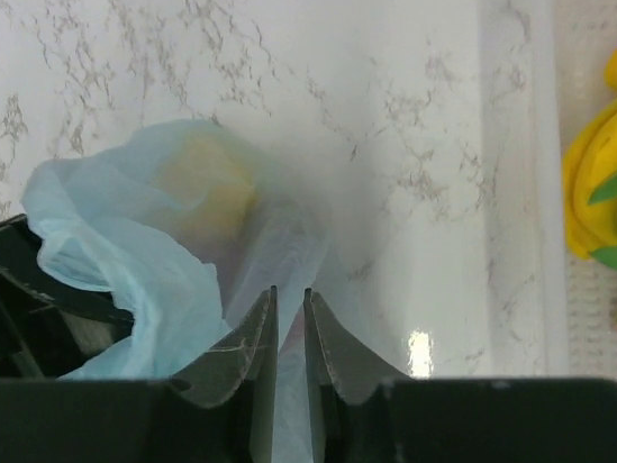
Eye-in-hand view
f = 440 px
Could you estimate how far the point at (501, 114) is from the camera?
36.8 cm
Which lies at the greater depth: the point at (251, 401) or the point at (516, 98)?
the point at (516, 98)
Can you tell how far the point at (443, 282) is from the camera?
35.9 cm
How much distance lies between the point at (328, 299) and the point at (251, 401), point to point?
29.8 cm
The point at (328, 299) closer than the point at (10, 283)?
no
